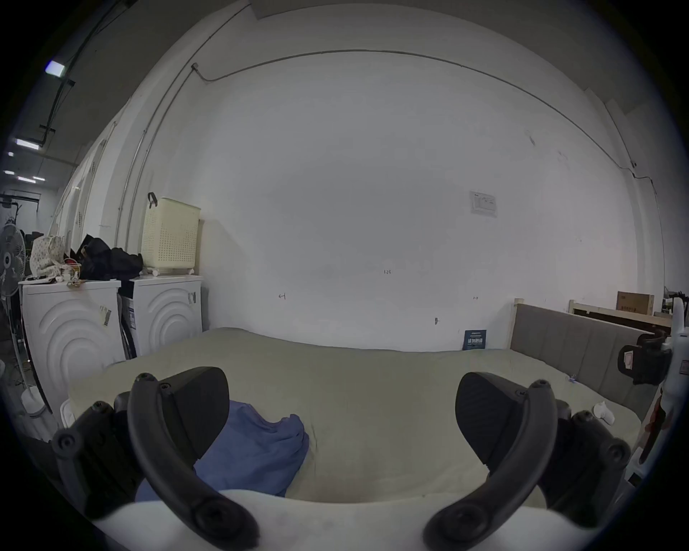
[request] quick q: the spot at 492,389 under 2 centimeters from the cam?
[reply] Nope
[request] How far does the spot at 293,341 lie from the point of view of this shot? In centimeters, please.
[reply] 125.6 centimeters
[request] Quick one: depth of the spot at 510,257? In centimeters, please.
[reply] 111.9 centimeters
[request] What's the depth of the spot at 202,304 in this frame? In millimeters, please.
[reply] 1324 millimeters
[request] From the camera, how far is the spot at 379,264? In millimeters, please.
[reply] 1201 millimeters
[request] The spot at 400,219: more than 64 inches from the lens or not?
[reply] Nope
